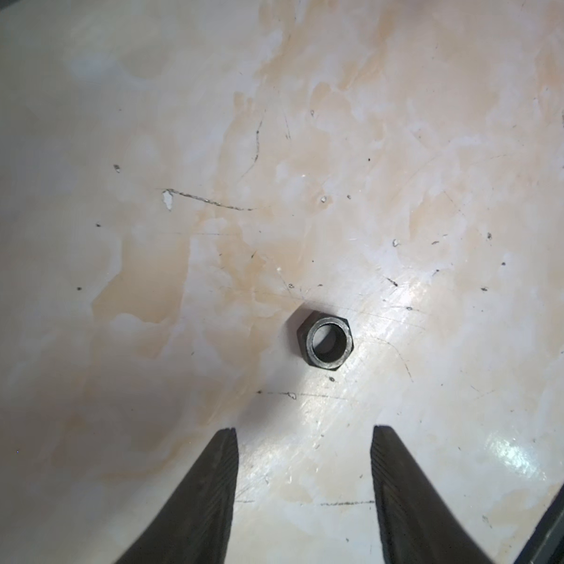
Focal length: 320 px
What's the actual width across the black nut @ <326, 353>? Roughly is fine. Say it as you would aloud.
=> Two centimetres
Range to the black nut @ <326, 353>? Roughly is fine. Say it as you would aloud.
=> Fourteen centimetres
